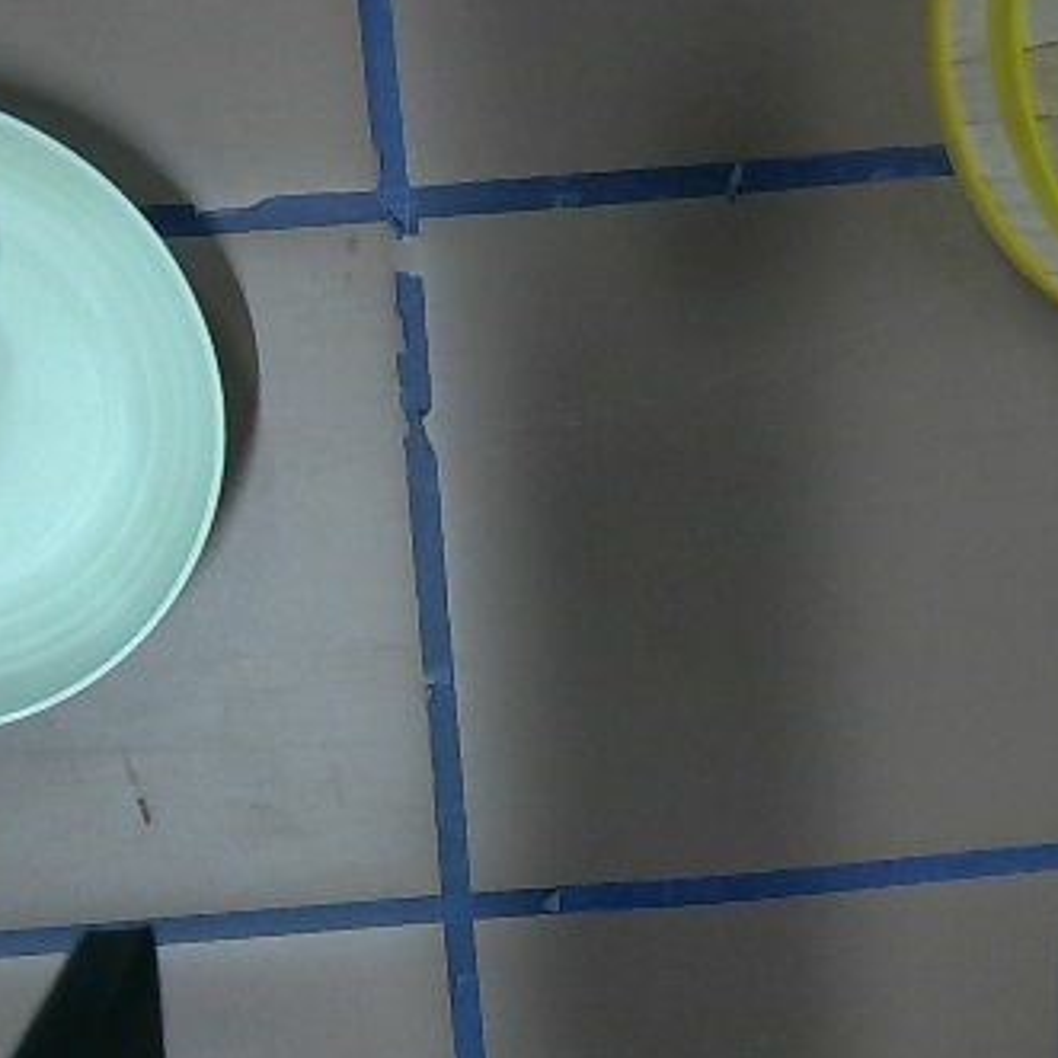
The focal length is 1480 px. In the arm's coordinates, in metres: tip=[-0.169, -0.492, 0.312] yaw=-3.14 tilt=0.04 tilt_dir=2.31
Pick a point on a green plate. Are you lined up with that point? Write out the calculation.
Green plate: at (49, 497)
Spot straight below the gripper: (508, 467)
Gap right in the picture ≈ -0.148 m
Gap up in the picture ≈ -0.006 m
Picture right, in the arm's axes = (cos(yaw), sin(yaw)) = (cos(-3.14), sin(-3.14)) = (-1.000, -0.002)
Picture up, in the arm's axes = (-sin(yaw), cos(yaw)) = (0.002, -1.000)
Move = gap right × picture right + gap up × picture up = -0.148 × (-1.000, -0.002) + (-0.006) × (0.002, -1.000) = (0.148, 0.006) m
Target = tip + move = (-0.169, -0.492) + (0.148, 0.006) = (-0.021, -0.486) m
Length of the move = √(0.148² + 0.006²) = 0.148 m
Lined up (within 0.02 m)? 0.148 ≥ 0.02, so no
